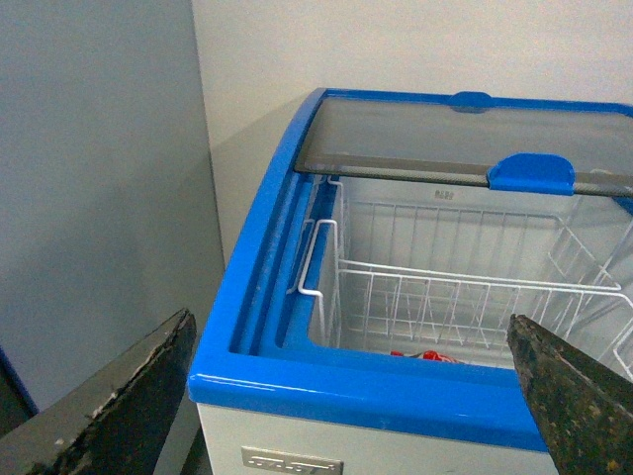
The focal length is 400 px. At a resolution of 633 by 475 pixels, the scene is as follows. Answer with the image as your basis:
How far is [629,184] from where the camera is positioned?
0.40 m

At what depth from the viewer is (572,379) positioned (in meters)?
0.08

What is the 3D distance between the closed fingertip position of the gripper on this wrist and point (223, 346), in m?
0.17

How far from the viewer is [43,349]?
0.43 meters

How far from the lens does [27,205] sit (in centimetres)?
39.5

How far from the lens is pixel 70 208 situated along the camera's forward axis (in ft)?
1.48

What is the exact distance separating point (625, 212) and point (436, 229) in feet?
0.93

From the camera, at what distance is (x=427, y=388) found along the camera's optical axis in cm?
22.6

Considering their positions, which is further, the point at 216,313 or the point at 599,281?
the point at 599,281

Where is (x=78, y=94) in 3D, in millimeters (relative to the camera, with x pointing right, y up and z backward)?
(-272, 171, -448)

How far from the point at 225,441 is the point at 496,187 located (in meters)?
0.33

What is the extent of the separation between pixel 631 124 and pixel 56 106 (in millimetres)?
770

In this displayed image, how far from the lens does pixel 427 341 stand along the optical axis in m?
0.71

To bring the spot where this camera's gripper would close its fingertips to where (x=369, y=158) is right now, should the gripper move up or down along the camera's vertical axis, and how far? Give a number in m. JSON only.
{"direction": "up", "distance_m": 0.115}

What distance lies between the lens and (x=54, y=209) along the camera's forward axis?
1.409ft

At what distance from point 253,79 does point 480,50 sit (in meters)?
0.40

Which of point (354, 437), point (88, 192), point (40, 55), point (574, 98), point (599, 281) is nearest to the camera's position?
point (354, 437)

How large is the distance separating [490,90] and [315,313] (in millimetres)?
568

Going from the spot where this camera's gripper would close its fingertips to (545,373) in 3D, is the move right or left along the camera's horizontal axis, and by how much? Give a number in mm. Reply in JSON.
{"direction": "right", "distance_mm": 41}

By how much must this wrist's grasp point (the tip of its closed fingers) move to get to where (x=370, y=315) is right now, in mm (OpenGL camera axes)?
(81, -97, -552)

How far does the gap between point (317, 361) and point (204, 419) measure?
82 mm

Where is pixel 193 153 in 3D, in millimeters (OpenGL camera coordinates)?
(-229, 168, -738)

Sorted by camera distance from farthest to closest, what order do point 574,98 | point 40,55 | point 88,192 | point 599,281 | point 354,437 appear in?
point 574,98 > point 599,281 > point 88,192 > point 40,55 > point 354,437

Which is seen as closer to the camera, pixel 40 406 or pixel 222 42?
pixel 40 406

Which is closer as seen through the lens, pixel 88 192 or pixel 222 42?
pixel 88 192

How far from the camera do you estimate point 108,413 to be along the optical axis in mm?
65

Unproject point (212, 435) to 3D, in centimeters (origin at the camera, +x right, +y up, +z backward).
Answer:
(-6.8, -12.7, -25.9)
